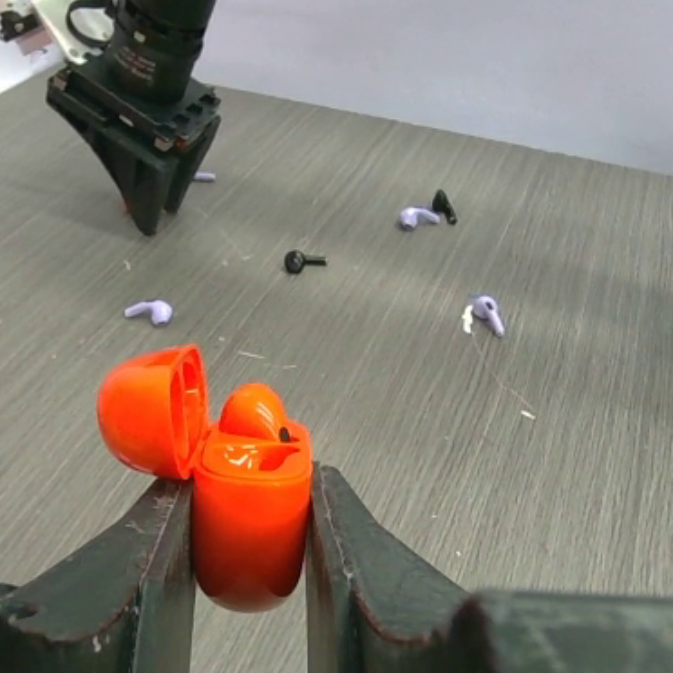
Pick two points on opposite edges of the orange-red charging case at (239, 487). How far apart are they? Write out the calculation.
Physical size ≈ 4.8 cm
Edge pixels: (151, 353), (298, 575)
Apparent size = √((298 - 151)² + (575 - 353)²) = 266 px
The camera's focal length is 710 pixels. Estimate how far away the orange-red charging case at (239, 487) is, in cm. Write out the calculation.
Depth = focal length · physical size / apparent size = 710 · 4.8 / 266 = 12.8 cm
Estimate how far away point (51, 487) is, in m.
0.377
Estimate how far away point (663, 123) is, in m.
0.652
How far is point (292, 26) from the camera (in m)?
0.727
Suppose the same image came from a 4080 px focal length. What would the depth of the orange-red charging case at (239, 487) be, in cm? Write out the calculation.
Depth = focal length · physical size / apparent size = 4080 · 4.8 / 266 = 73.6 cm
